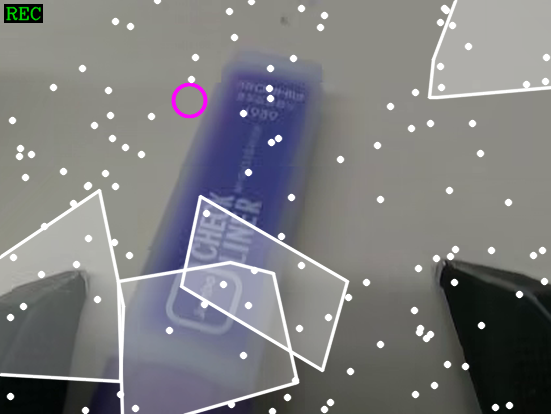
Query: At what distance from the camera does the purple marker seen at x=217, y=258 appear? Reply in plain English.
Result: Looks like 9.4 centimetres.
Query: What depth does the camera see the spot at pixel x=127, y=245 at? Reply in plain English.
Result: 10.8 centimetres.
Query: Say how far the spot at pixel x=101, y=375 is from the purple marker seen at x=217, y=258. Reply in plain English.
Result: My estimate is 2.9 centimetres.
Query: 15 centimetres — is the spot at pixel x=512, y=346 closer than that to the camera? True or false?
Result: true
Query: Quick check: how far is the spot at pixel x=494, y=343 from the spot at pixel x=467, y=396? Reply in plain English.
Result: I'd say 1.9 centimetres.
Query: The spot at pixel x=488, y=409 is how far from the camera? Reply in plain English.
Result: The depth is 8.4 centimetres.
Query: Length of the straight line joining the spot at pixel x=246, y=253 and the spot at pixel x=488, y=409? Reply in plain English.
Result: It comes to 4.7 centimetres.
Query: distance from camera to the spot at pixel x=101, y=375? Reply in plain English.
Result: Its depth is about 8.3 centimetres.
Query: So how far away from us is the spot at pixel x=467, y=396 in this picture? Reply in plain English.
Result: About 9.7 centimetres from the camera.
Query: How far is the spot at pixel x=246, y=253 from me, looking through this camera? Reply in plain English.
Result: 9.5 centimetres from the camera.
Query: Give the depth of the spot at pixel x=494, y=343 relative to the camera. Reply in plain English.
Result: Somewhere near 8.4 centimetres.
